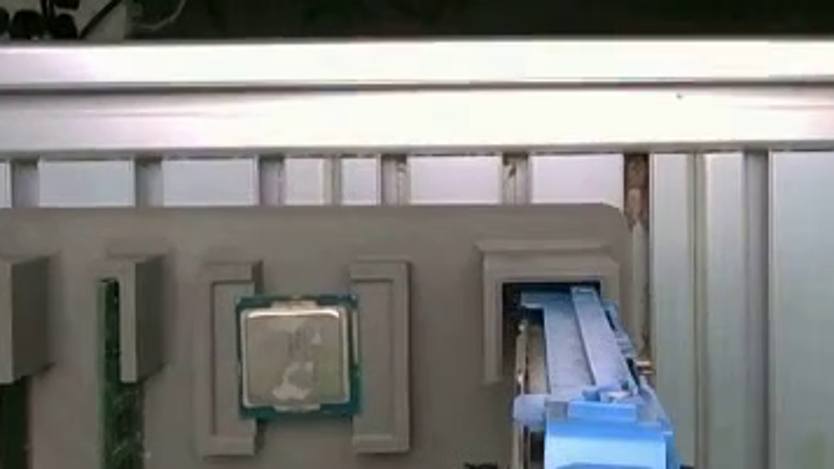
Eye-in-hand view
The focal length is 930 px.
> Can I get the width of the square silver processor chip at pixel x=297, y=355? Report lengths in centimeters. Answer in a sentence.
A gripper closing on the square silver processor chip at pixel x=297, y=355 needs an opening of about 3.5cm.
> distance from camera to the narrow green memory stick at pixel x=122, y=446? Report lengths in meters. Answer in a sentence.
From the lens, the narrow green memory stick at pixel x=122, y=446 is about 0.274m away.
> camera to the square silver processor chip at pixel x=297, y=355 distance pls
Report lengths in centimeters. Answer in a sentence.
Looking through the camera, the square silver processor chip at pixel x=297, y=355 is about 28.1cm away.
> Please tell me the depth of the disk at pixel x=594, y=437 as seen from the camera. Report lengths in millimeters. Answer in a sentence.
The distance from the camera to the disk at pixel x=594, y=437 is 139mm.
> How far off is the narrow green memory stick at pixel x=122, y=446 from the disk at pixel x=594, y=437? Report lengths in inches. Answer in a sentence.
Measured in 3D, the distance from the disk at pixel x=594, y=437 to the narrow green memory stick at pixel x=122, y=446 is 7.7in.
